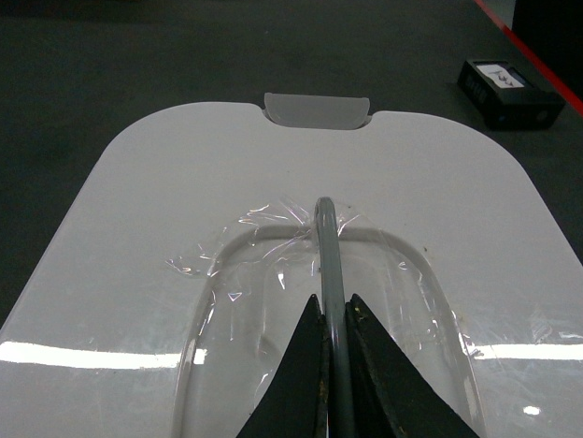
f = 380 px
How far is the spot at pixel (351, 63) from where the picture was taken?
66.4 centimeters
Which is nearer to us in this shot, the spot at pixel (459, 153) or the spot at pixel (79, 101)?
The spot at pixel (459, 153)
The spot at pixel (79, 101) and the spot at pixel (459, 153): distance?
53.8 centimeters
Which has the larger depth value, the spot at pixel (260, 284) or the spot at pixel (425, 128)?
The spot at pixel (425, 128)
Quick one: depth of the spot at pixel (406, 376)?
6.9 centimeters
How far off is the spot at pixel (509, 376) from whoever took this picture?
11.7 centimeters
